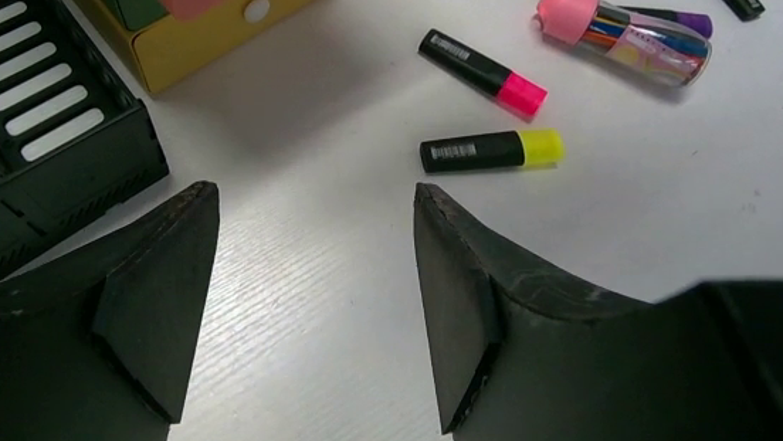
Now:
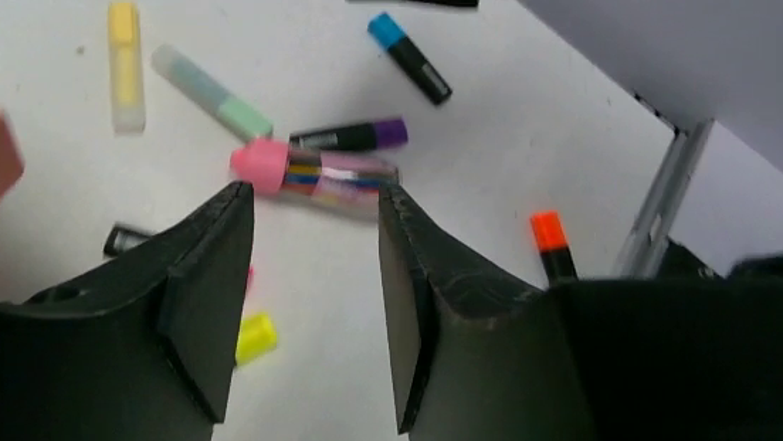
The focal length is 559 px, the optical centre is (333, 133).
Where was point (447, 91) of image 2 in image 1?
[759, 6]
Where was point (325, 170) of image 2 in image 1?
[632, 26]
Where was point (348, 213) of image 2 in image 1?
[642, 76]
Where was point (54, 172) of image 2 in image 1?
out of view
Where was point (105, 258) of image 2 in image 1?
[419, 53]
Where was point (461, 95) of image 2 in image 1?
[772, 17]
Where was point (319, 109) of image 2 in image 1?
out of view
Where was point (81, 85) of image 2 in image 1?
out of view
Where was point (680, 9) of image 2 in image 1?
out of view
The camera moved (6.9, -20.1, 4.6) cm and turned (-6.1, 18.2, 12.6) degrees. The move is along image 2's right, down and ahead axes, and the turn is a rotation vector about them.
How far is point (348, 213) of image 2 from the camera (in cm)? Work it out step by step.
In image 1: (642, 76)
Lens distortion: small
Corrected for the turn = (642, 76) rotated by (6.1, -18.2, -12.6) degrees = (420, -18)
Disparity in y = -18 - 213 = -231 px
Pixels from centre = -18 - 133 = -151 px
Depth = (focal length · move down - pixels from centre · move ahead) / disparity = (559 · (-20.1) - (-151) · 4.6) / (-231) = (-11235.9 - (-694.6)) / (-231) = -10541.3 / (-231) = 45.6 cm
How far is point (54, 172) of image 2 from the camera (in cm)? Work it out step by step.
In image 1: out of view, so can't triangulate
Estimated depth ≈ 40.9 cm
